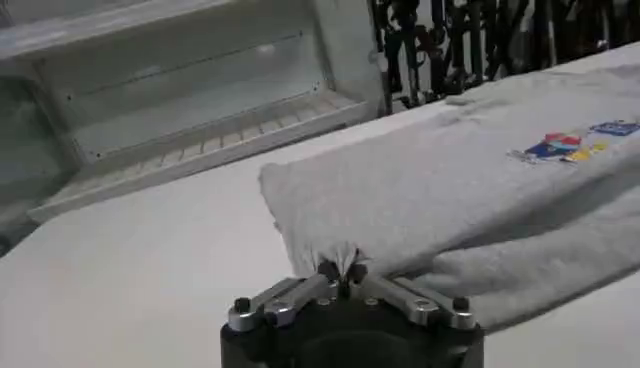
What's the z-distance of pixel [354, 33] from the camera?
roughly 88.0cm

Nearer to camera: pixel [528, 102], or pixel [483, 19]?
pixel [528, 102]

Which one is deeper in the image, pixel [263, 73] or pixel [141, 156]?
pixel [263, 73]

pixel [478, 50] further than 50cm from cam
yes

